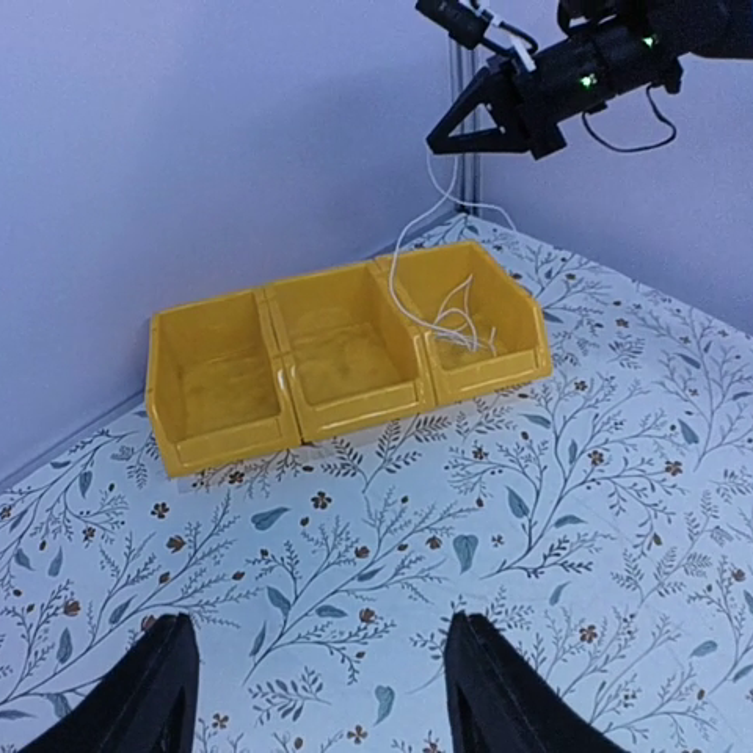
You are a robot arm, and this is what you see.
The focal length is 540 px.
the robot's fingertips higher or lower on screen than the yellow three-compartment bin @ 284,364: lower
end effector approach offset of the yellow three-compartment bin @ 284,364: 13.4 inches
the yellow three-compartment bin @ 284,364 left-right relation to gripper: left
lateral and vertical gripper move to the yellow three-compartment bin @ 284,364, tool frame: 1.2 inches to the left, 4.0 inches down
